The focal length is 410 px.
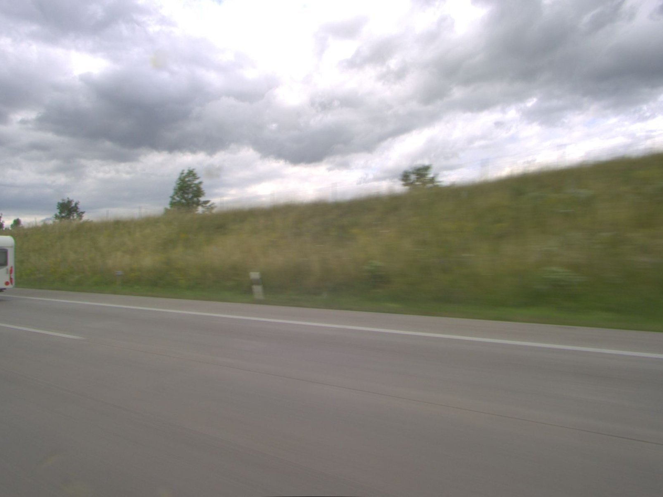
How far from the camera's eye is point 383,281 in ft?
52.8

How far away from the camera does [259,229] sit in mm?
26100

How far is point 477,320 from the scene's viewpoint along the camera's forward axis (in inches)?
407

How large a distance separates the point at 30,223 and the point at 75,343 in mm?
51827

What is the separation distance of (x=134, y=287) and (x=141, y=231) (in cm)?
1579

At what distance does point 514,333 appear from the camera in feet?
28.5

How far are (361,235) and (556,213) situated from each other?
846cm

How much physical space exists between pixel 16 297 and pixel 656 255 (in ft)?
77.6

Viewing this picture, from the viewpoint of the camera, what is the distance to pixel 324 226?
77.5ft

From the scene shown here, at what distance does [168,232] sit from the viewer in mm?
30345

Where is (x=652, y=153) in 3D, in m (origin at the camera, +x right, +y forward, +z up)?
(16.05, 21.30, 4.60)

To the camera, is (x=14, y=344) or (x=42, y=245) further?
(x=42, y=245)

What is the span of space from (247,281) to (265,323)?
9.66 metres

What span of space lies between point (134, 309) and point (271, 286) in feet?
22.2

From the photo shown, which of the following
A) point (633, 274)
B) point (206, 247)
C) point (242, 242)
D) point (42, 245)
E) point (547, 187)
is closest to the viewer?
point (633, 274)

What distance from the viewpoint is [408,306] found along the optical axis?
12.6m

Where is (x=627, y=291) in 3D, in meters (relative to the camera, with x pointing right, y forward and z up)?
(8.67, 12.38, -1.23)

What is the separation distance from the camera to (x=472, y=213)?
20.0m

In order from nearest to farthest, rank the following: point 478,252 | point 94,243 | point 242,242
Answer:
point 478,252 < point 242,242 < point 94,243

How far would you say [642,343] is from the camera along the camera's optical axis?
768 centimetres

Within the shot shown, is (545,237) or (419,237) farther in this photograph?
(419,237)

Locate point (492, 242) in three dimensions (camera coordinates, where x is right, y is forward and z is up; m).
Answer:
(6.58, 17.04, 0.22)
